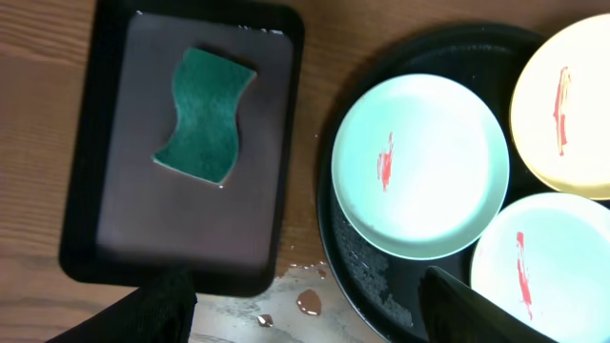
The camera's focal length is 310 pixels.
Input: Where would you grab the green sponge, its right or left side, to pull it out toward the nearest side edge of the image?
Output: left
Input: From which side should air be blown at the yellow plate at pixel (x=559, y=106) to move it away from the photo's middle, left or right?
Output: left
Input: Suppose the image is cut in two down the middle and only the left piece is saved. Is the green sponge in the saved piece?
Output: yes
